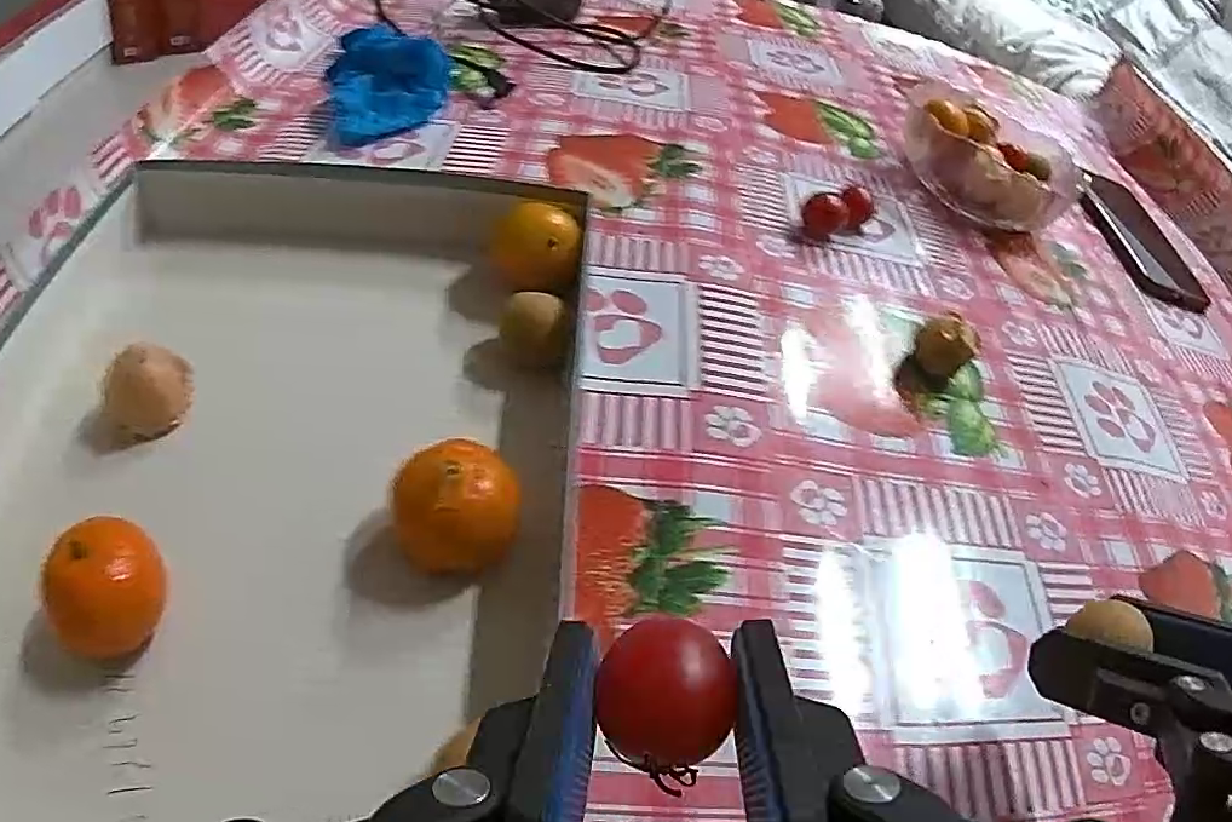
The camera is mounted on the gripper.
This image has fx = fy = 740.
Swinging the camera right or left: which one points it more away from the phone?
left
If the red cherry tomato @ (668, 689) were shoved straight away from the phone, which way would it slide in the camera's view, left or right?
left
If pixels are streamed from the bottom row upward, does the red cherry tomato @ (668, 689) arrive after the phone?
no
